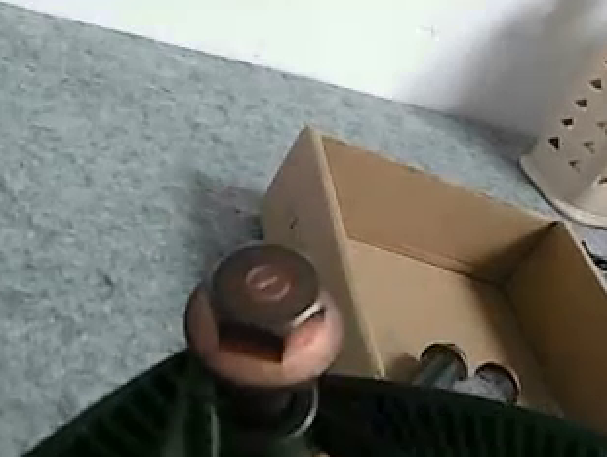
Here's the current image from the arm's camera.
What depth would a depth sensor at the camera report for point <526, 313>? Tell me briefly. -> Around 420 mm.
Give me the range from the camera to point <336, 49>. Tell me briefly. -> Roughly 592 mm.
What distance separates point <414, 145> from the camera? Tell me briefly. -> It's 525 mm away.
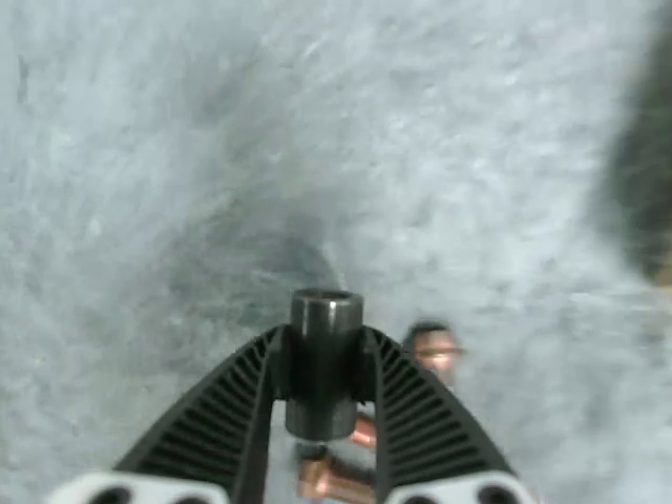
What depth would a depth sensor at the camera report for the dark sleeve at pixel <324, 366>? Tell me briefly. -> Around 122 mm.
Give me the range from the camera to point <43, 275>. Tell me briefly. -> Roughly 238 mm.
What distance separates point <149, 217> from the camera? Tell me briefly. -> It's 226 mm away.
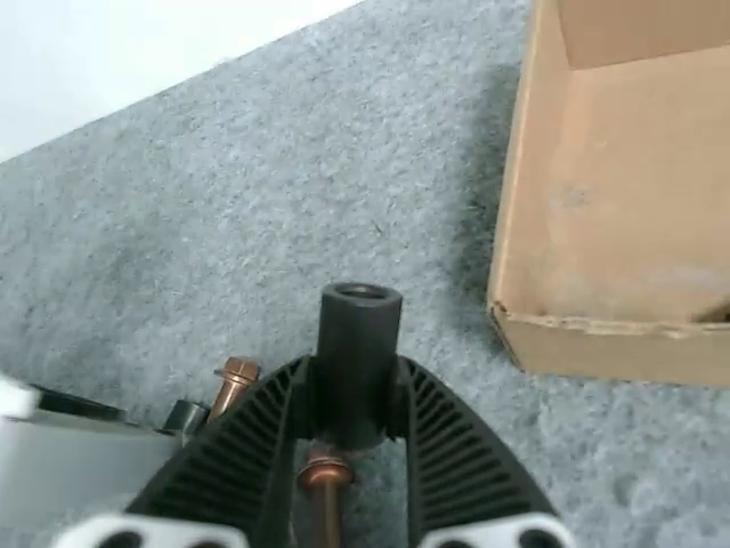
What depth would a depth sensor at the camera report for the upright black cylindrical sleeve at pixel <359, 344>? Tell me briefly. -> Around 117 mm.
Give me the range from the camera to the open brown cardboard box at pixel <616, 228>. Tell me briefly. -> Roughly 194 mm.
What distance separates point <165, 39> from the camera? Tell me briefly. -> It's 388 mm away.
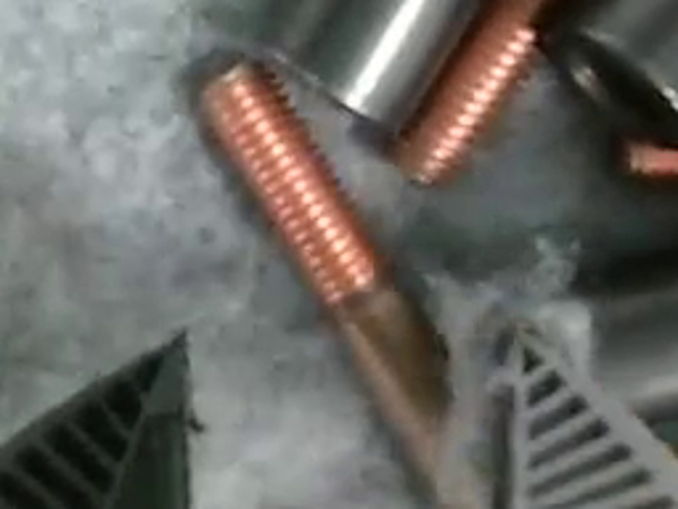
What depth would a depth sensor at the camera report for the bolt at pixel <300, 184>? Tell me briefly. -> Around 129 mm.
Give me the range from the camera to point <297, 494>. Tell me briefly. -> Roughly 139 mm.
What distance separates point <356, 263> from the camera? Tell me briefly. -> It's 130 mm away.
